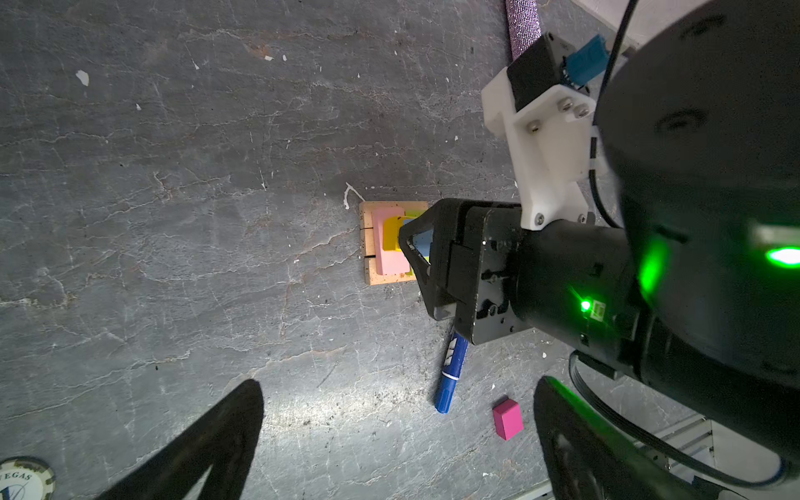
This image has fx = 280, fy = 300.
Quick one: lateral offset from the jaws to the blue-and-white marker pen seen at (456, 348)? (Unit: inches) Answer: Right: 2.6 inches
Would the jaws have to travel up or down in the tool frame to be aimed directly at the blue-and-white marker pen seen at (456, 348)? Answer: Down
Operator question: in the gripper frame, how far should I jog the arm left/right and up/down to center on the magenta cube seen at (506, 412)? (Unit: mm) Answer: Right: 131 millimeters, down: 236 millimeters
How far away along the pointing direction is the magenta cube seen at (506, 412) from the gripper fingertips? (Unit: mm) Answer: 148 millimeters
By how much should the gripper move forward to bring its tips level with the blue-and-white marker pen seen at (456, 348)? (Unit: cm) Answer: 16.1 centimeters
